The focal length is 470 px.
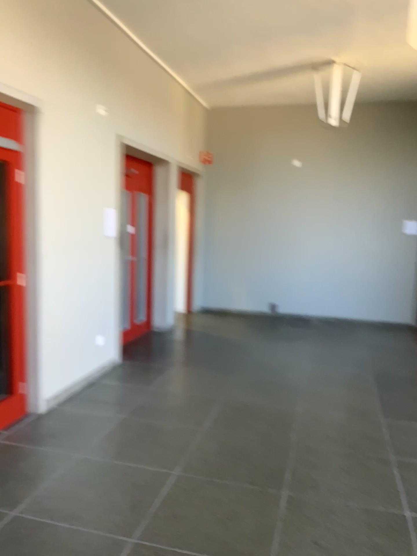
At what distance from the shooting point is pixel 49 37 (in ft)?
11.8

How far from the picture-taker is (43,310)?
3742 millimetres

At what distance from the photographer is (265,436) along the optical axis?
3.51 m

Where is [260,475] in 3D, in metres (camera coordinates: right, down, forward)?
(0.34, 1.29, 2.96)

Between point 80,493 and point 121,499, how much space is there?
25cm

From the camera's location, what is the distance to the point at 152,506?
2611 mm

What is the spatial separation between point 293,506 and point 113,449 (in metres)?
1.27

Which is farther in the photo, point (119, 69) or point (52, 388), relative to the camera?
point (119, 69)

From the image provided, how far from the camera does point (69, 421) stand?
363 centimetres

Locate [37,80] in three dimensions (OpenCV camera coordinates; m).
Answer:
(-1.27, -1.42, 3.48)

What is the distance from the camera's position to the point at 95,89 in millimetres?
4332

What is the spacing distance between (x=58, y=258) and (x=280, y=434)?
2267mm

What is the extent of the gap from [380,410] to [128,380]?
2354 mm

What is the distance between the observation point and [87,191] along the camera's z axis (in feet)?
14.1

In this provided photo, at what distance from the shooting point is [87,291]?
14.6 feet

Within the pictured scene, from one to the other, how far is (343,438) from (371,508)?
84 cm

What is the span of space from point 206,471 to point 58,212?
7.57ft

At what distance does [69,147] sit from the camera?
13.0ft

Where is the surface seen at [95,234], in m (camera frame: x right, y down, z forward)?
(-1.09, -0.36, 4.53)
